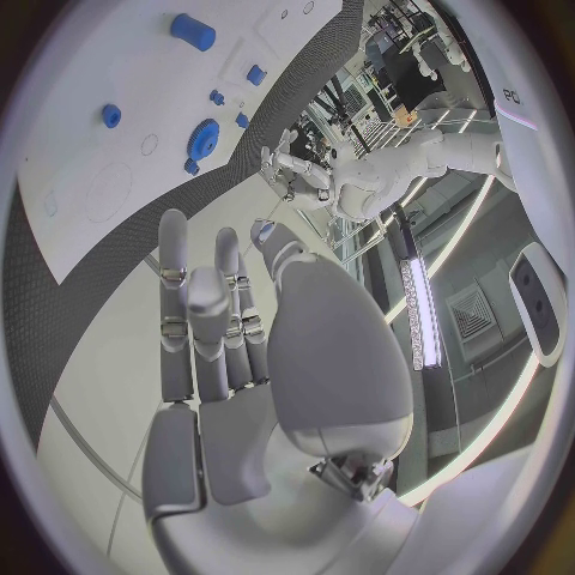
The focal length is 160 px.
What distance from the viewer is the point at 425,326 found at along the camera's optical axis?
472mm

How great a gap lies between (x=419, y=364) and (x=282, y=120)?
859 mm

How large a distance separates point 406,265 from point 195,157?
0.78 metres

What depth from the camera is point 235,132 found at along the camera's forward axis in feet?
0.93

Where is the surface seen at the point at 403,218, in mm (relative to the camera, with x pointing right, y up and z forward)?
(574, 264, 615)

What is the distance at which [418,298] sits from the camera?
51.3 cm

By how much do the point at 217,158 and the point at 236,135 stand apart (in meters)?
0.06

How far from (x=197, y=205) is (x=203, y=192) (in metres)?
0.04

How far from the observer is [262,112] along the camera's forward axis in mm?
304

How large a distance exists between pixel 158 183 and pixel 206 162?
0.13m

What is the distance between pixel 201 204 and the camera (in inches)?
16.96

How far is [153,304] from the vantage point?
28.51 inches

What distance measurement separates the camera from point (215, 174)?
36.5 centimetres

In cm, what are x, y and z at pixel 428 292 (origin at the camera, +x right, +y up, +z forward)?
(57.9, -1.5, 48.7)

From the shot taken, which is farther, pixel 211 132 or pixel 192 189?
pixel 192 189

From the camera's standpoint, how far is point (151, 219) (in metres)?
0.23

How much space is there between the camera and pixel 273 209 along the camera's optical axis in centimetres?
142.0

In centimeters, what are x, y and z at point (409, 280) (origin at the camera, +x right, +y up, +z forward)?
(53.1, 2.4, 55.5)

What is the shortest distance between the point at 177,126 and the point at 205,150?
0.226ft
